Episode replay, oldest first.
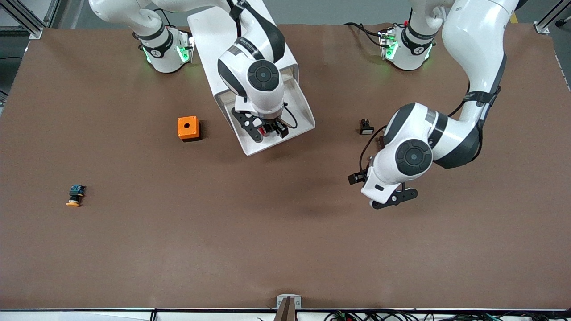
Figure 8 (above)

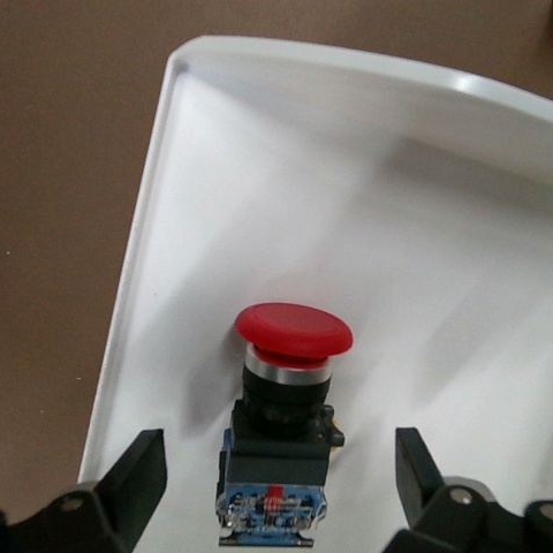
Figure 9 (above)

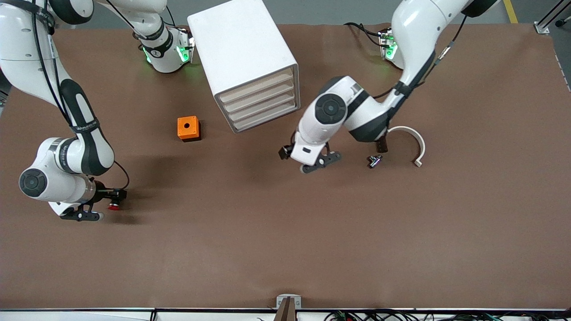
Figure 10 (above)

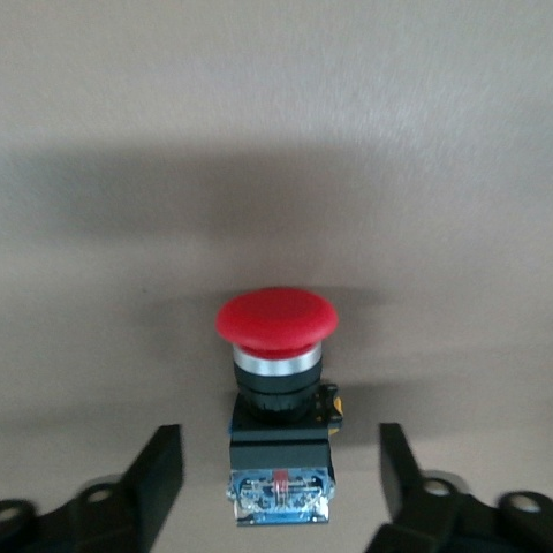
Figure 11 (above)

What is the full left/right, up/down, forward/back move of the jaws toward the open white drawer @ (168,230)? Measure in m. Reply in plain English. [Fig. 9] I'd say 0.037 m to the left, 0.077 m up and 0.003 m back.
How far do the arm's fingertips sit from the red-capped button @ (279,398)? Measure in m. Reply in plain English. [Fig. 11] About 0.035 m.
